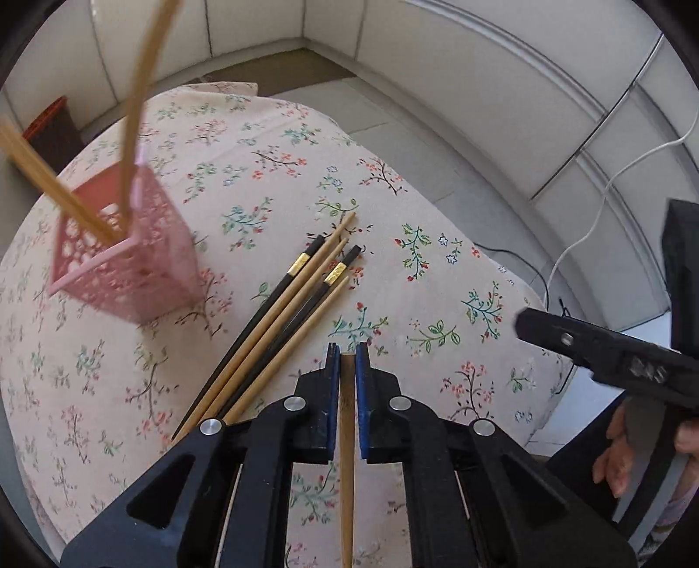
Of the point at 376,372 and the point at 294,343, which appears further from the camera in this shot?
the point at 294,343

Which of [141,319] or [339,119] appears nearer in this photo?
[141,319]

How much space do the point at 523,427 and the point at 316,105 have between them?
886mm

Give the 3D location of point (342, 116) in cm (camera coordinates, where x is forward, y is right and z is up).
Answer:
(67.9, -2.2, 49.6)

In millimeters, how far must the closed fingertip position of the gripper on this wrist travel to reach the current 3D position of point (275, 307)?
81

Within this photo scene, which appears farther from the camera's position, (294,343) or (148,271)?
(294,343)

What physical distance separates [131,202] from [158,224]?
25 mm

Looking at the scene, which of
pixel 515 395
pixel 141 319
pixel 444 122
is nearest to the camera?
pixel 141 319

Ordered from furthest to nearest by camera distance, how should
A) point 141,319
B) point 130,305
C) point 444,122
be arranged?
point 444,122
point 141,319
point 130,305

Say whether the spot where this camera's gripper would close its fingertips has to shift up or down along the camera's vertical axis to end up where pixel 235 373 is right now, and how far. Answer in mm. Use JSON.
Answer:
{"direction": "down", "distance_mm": 26}

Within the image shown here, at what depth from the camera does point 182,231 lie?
167 mm

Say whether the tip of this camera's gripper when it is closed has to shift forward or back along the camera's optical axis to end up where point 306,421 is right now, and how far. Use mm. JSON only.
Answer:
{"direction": "back", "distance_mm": 57}

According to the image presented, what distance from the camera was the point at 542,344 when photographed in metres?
0.119

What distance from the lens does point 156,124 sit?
9.67 inches

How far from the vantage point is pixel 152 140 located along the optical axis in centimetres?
23.8

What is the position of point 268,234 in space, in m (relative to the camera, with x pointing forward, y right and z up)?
(0.215, -0.068, 0.043)

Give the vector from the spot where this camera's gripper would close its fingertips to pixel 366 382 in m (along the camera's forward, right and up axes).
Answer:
(-0.040, 0.006, 0.001)

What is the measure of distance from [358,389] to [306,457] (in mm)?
32

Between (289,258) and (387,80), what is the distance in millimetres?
836

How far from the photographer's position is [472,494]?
49mm

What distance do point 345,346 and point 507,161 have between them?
0.634m

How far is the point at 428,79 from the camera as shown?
1.846 feet

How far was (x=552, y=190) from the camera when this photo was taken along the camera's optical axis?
1.536ft

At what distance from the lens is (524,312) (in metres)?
0.134

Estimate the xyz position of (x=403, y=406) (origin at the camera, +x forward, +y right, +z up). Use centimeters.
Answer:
(7.6, 1.6, -3.7)

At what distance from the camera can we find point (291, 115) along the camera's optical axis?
0.914 feet

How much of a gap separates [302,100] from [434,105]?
40.3cm
